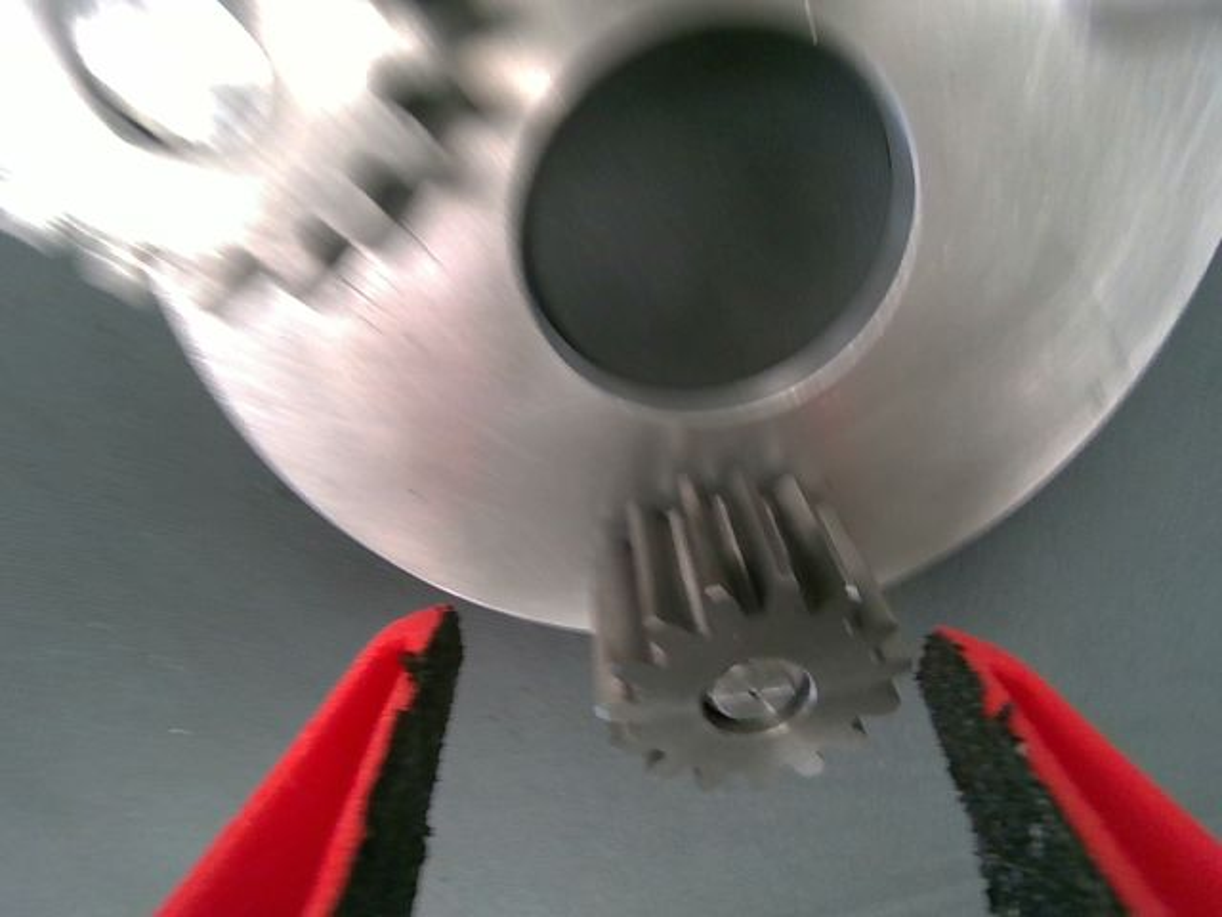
Input: The gear at pixel (749,640) is how far from the camera? Reply in plain English.
Output: Its depth is about 9.1cm.
Input: For my lab report, what is the width of the gear at pixel (749,640)? Reply in plain English.
Output: 3.8cm or so.
